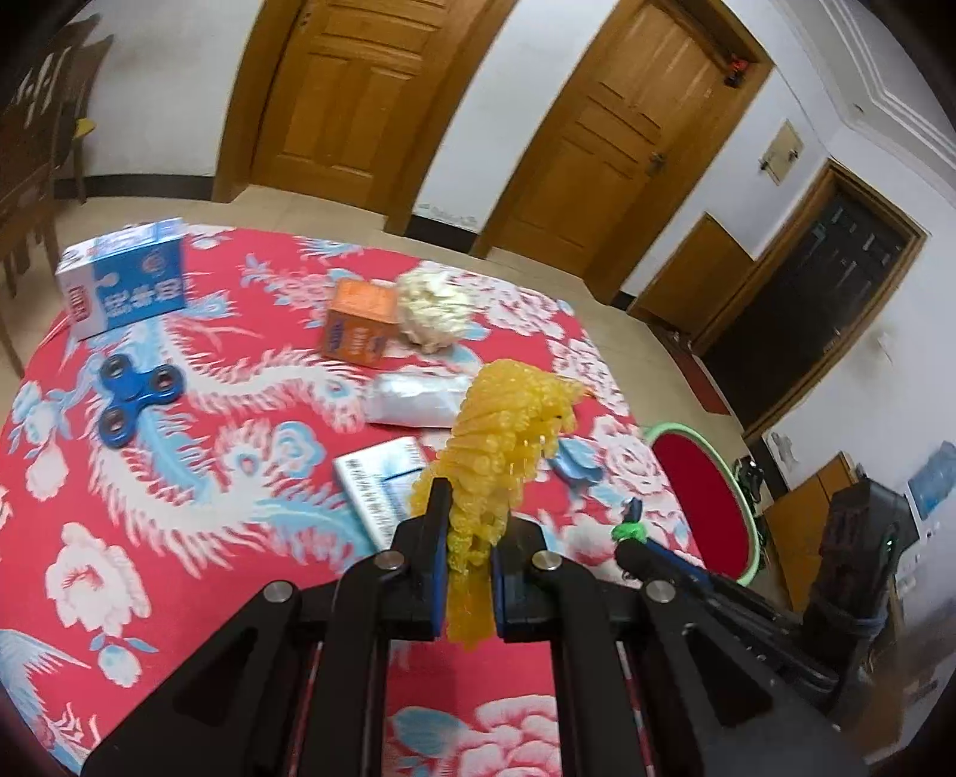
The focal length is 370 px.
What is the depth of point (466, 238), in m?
1.70
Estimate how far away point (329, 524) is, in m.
0.18
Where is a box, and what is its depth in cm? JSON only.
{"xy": [359, 319], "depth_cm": 23.1}
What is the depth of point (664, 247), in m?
1.89
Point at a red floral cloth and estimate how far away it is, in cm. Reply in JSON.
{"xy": [207, 470], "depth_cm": 16.2}
